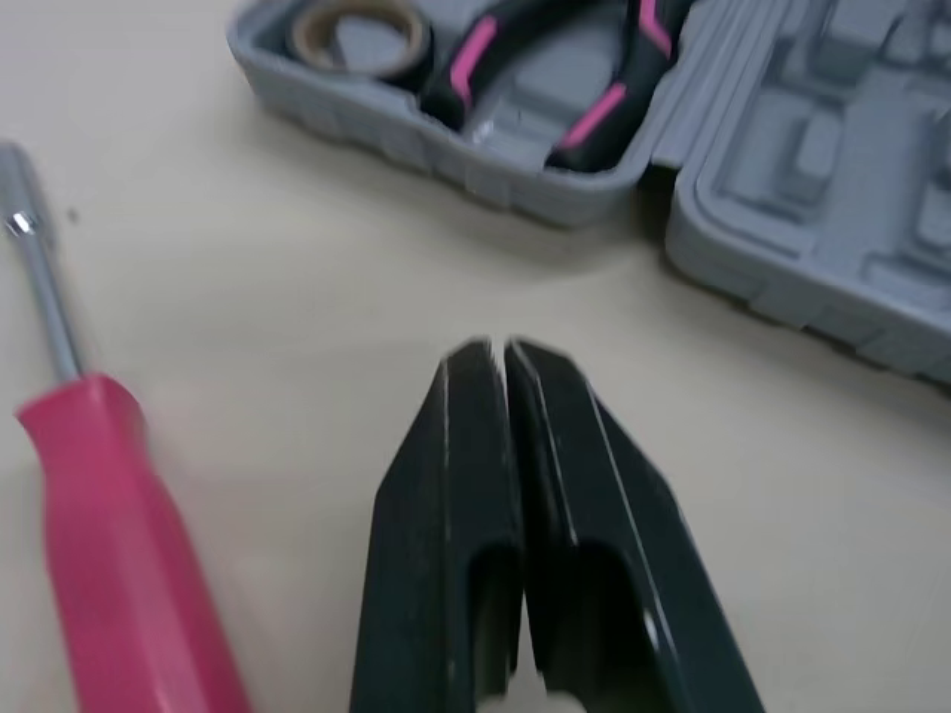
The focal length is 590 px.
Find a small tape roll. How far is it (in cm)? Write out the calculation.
Location: (315, 25)
Edge pixels: (293, 22), (433, 49)
Apparent size = √((433 - 293)² + (49 - 22)²) = 143 px
True size ≈ 4.4 cm
Distance = focal length · true size / apparent size = 590 · 4.4 / 143 = 18.2 cm
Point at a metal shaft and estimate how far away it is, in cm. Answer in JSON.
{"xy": [21, 204], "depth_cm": 16.5}
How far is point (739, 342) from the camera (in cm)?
14.2
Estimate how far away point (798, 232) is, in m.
0.145
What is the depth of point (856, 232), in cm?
14.5
